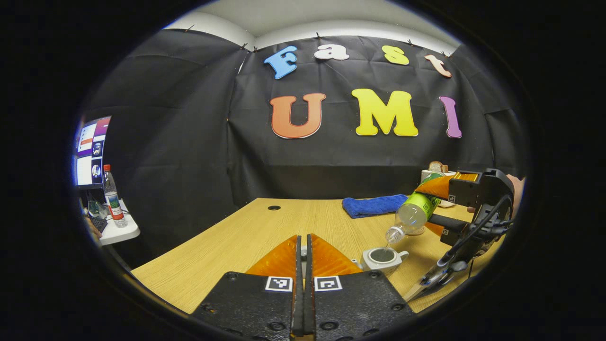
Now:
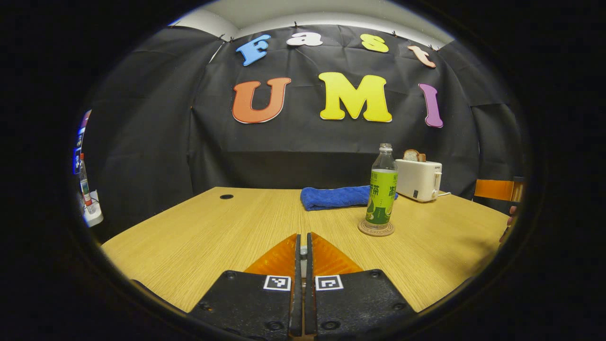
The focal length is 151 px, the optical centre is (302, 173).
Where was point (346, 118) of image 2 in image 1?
[379, 134]
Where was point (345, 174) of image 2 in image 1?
[379, 184]
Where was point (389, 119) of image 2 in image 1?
[416, 133]
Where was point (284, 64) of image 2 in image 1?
[316, 78]
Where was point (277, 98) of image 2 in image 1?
[315, 114]
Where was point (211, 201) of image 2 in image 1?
[260, 212]
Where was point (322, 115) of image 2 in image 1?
[357, 131]
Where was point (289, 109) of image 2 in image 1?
[327, 125]
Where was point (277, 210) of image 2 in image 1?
[328, 220]
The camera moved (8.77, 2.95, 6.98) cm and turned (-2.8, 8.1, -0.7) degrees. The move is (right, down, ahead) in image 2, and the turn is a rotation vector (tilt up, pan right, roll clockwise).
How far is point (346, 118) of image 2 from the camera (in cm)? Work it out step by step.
Same point in image 1: (379, 134)
Lens distortion: too large to triangulate
Estimated depth ≈ 60.3 cm
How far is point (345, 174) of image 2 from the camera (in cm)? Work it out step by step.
Same point in image 1: (379, 184)
Lens distortion: too large to triangulate
Estimated depth ≈ 63.5 cm
